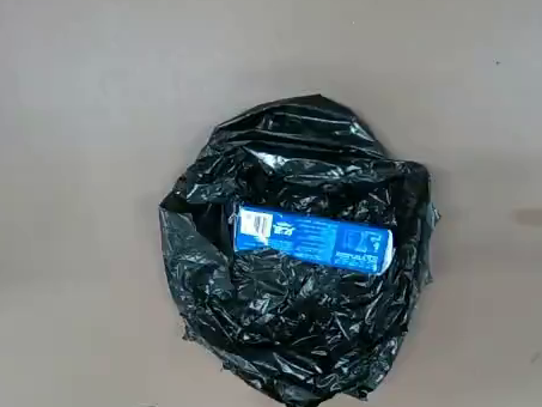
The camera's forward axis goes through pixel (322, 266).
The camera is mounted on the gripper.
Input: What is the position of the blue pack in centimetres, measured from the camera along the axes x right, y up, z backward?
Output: (-1.1, 3.3, -53.3)
